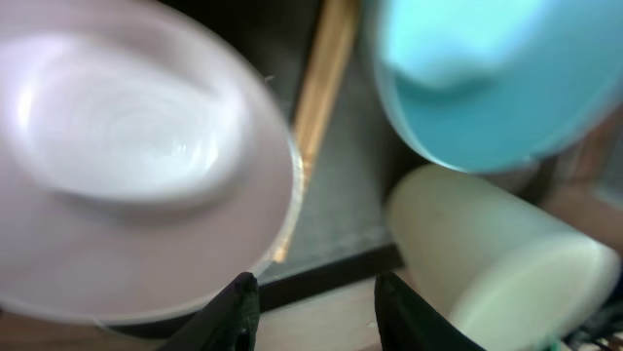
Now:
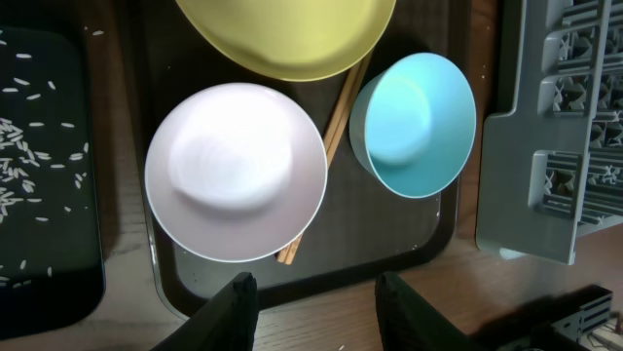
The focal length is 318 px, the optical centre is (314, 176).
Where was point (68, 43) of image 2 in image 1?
out of view
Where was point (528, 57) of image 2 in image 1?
out of view
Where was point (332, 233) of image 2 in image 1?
[344, 209]
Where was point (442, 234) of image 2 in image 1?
[532, 187]
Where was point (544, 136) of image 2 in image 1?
out of view
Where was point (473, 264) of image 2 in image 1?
[575, 215]
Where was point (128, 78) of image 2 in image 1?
out of view
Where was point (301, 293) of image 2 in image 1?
[304, 288]
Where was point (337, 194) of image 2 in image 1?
[347, 153]
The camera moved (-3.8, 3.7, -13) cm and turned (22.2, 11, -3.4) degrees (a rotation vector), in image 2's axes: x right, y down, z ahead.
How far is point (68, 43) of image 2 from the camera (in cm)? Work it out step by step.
Match in image 1: out of view, so can't triangulate
Depth by eye: about 19.5 cm
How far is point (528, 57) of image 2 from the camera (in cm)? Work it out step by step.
Match in image 1: out of view, so can't triangulate
Depth by eye: about 30.6 cm
